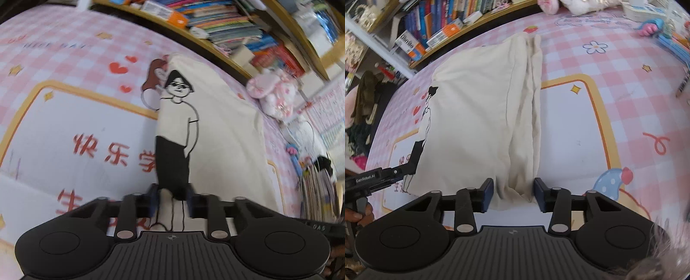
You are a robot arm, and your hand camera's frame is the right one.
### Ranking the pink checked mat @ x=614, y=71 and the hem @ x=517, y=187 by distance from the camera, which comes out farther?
pink checked mat

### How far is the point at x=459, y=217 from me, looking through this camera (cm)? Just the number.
6.3

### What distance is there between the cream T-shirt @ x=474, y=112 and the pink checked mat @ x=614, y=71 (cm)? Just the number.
20.2

